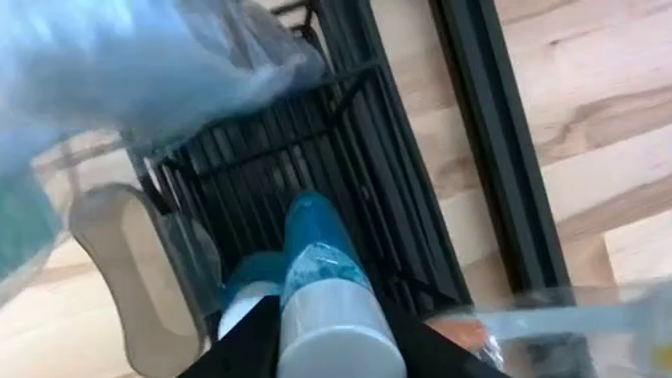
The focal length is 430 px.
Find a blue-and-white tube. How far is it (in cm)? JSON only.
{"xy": [322, 320], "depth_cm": 7.8}
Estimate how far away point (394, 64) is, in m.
0.216
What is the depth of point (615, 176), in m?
0.226
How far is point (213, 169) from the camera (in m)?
0.212
